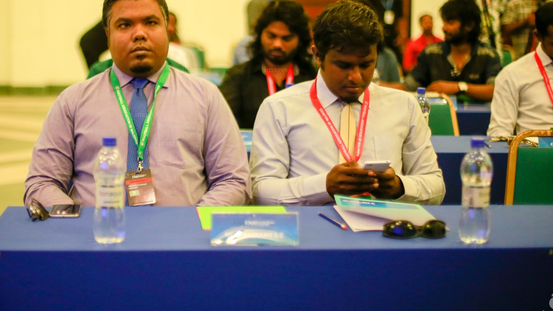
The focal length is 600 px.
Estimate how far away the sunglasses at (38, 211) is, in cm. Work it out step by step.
Edges: (34, 199), (34, 221)
True size: about 5.5 cm
Size in the image = 221 - 199 = 22 px
Depth = focal length * true size / size in the image = 600 * 5.5 / 22 = 150.0 cm
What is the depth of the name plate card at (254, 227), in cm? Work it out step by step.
Edges: (210, 230), (298, 229)
True size: about 19.2 cm
Size in the image = sqrt((298 - 210)^2 + (230 - 229)^2) = 88 px
Depth = focal length * true size / size in the image = 600 * 19.2 / 88 = 130.9 cm
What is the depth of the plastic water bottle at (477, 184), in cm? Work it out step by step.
Edges: (477, 138), (474, 243)
True size: about 24.3 cm
Size in the image = sqrt((477 - 474)^2 + (243 - 138)^2) = 105 px
Depth = focal length * true size / size in the image = 600 * 24.3 / 105 = 138.9 cm
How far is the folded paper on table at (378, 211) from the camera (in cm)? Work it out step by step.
Edges: (334, 207), (435, 218)
True size: about 24.8 cm
Size in the image = sqrt((435 - 334)^2 + (218 - 207)^2) = 102 px
Depth = focal length * true size / size in the image = 600 * 24.8 / 102 = 145.9 cm
